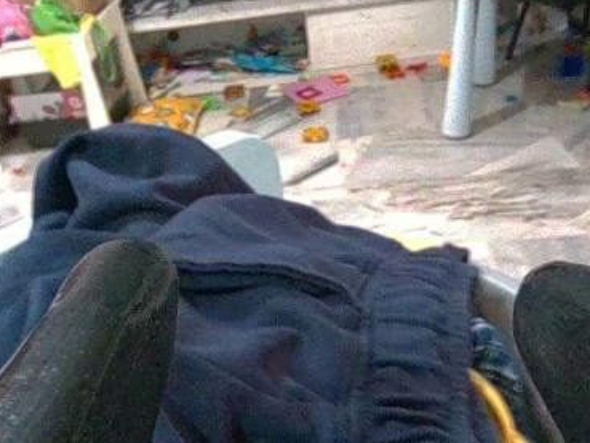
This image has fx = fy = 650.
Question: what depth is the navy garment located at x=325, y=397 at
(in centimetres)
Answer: 20.1 centimetres

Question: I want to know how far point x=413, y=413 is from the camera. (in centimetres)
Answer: 19.7 centimetres

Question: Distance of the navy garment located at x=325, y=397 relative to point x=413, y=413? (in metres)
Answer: 0.028 metres

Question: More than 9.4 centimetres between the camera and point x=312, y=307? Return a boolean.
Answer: true

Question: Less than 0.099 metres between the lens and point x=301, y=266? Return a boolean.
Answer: false

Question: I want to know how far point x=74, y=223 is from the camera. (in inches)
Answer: 13.2 inches

